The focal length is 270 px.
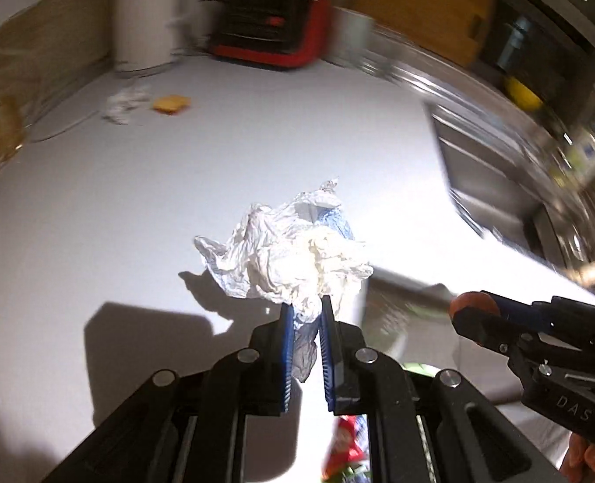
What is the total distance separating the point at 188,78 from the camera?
14.61 inches

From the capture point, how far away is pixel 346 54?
1.575 ft

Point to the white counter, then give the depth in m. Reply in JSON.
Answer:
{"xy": [135, 219], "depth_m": 0.202}

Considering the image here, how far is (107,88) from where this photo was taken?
0.34 m

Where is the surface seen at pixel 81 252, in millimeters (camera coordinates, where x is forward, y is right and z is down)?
(174, -183, 9)

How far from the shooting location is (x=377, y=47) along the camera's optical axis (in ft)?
1.56

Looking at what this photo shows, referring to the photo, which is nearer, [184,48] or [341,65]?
[184,48]

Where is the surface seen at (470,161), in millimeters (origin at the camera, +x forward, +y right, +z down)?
(561, 438, -203)

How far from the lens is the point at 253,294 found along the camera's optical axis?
0.11m

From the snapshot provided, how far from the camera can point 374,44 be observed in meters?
0.47

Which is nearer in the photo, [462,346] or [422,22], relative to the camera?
[462,346]

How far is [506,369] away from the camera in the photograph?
7.28 inches

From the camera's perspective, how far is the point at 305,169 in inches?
10.72

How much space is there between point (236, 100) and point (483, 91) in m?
0.63

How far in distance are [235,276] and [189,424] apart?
6.4 centimetres

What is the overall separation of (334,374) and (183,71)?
0.52 metres

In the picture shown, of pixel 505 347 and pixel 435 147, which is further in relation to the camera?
pixel 435 147

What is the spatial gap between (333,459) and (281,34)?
55.7 cm
